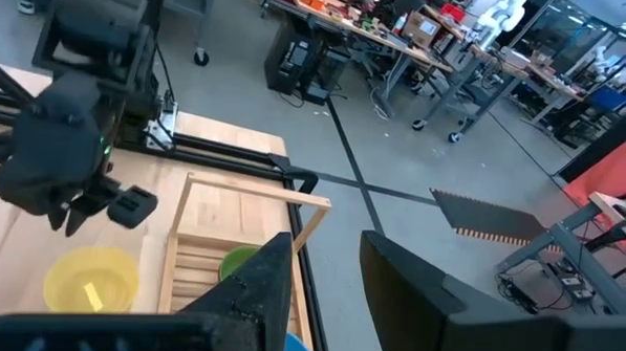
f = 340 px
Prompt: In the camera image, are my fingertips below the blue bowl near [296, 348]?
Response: No.

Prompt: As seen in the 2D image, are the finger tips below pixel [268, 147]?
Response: Yes.

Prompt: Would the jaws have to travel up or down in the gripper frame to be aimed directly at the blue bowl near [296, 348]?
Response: Down.

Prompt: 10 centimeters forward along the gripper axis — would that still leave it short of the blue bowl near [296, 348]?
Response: Yes.

